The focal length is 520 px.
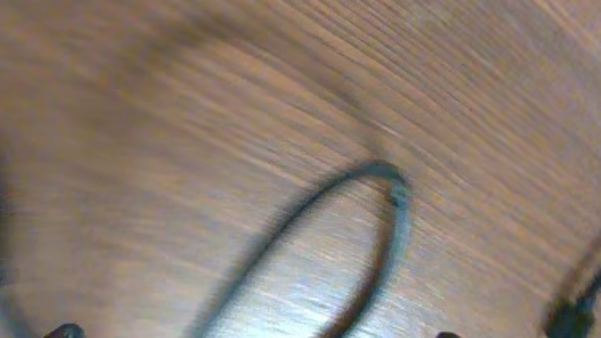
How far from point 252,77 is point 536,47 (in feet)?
0.395

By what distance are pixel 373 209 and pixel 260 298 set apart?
5.7 cm

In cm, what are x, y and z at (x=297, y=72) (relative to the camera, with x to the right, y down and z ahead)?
(-0.1, -3.4, 18.3)

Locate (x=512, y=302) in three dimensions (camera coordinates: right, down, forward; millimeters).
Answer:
(100, 63, 250)

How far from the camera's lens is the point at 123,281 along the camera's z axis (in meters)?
0.180

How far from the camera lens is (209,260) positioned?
0.623 ft

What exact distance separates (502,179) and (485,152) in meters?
0.017

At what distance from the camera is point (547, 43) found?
0.218m

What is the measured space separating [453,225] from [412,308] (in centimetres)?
4.1

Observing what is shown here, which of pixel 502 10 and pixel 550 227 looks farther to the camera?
pixel 550 227

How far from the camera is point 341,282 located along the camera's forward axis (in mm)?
213

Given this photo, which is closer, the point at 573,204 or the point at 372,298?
the point at 372,298

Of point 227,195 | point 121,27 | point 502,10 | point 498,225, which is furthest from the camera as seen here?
point 498,225

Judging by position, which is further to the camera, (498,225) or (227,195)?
(498,225)

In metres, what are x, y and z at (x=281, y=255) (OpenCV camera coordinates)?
(-0.008, 0.034, 0.200)

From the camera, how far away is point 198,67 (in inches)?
6.73

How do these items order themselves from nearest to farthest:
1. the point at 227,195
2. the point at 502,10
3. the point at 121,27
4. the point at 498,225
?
the point at 121,27, the point at 227,195, the point at 502,10, the point at 498,225

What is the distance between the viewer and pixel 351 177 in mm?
202

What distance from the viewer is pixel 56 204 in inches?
6.51

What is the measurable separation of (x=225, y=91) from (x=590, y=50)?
159 mm

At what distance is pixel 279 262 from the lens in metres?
0.200

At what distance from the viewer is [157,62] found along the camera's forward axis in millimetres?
166

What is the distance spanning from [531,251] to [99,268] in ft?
0.623
